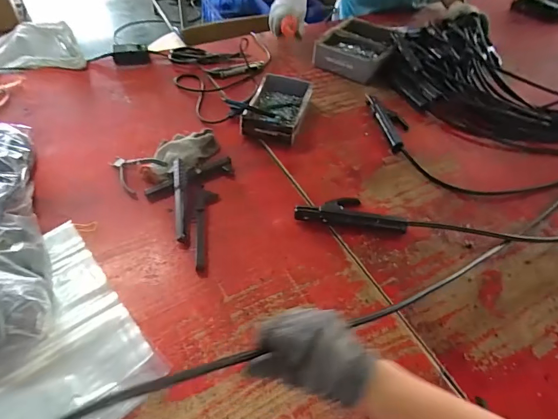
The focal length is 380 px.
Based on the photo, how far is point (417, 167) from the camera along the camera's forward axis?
0.810 m

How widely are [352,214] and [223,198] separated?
0.798ft

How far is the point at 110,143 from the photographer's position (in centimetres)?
82.7

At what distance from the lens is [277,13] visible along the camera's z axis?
3.618ft

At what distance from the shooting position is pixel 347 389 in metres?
0.352

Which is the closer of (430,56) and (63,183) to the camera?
(63,183)

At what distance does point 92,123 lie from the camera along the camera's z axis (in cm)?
87.8

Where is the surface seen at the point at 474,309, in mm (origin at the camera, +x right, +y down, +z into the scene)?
(303, 154, 591)

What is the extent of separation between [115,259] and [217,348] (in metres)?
0.231

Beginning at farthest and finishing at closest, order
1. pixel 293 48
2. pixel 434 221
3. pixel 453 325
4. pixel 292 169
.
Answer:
pixel 293 48 > pixel 292 169 > pixel 434 221 > pixel 453 325

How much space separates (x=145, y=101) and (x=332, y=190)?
534 millimetres

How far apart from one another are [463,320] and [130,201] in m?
0.602

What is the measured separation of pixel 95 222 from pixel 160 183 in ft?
0.437

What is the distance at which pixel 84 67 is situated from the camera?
1.035 m

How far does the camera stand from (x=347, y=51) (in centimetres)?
107.5

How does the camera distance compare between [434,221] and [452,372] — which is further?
[434,221]

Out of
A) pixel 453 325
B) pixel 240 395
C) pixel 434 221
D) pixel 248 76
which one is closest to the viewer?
pixel 240 395

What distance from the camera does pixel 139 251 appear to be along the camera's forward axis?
0.644 metres

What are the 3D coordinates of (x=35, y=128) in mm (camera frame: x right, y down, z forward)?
(-542, -181, 849)

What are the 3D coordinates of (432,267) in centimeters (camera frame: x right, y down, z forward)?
(25.9, 9.7, 64.2)

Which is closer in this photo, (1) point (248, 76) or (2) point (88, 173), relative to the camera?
(2) point (88, 173)

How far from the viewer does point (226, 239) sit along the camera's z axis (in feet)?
2.155

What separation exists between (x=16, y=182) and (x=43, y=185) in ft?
0.179
